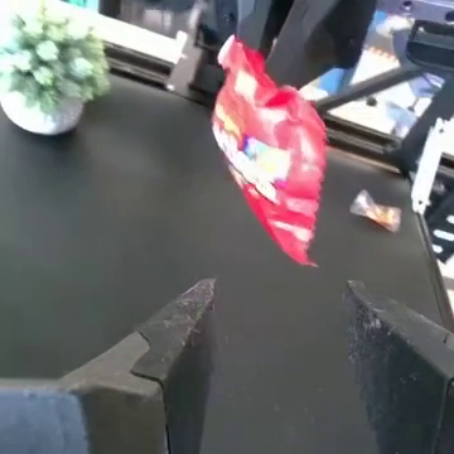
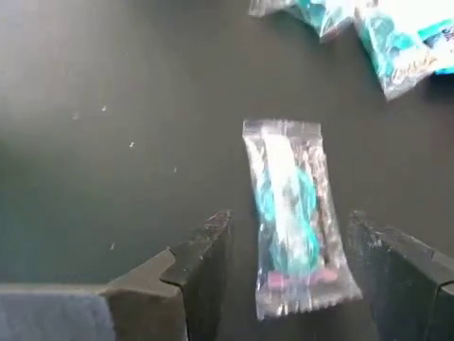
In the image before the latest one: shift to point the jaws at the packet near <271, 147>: left by 0.00 metres, up by 0.03 metres
